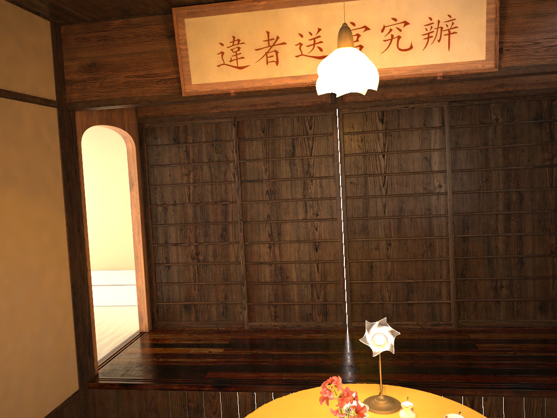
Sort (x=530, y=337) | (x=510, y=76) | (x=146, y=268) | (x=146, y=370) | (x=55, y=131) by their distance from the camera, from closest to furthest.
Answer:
1. (x=510, y=76)
2. (x=55, y=131)
3. (x=146, y=370)
4. (x=530, y=337)
5. (x=146, y=268)

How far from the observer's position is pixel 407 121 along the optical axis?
13.9 feet

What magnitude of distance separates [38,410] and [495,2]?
12.4ft

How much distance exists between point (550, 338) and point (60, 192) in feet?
13.0

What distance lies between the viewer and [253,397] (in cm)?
337

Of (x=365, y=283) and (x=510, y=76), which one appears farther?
(x=365, y=283)

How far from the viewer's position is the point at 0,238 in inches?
109

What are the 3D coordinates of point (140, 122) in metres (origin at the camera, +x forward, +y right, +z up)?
(4.59, -1.31, 0.69)

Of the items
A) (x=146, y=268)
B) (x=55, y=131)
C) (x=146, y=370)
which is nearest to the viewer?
(x=55, y=131)

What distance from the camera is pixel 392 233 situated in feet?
14.2

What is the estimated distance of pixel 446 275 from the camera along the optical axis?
4.27 meters

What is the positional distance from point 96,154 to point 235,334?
4651 millimetres

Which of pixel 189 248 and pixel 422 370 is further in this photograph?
pixel 189 248

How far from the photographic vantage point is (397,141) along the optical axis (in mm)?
4264

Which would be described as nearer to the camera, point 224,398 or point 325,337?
point 224,398

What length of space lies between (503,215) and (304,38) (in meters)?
2.41

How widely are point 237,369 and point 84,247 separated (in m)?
1.47

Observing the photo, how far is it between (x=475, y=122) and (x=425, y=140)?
1.51ft

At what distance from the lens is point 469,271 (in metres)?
4.28

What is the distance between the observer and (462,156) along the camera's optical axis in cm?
423

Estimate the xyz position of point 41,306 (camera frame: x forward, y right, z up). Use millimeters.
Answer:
(3090, -1522, -715)

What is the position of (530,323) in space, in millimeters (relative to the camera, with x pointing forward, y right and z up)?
(4211, 2197, -1117)

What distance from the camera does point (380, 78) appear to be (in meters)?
3.09
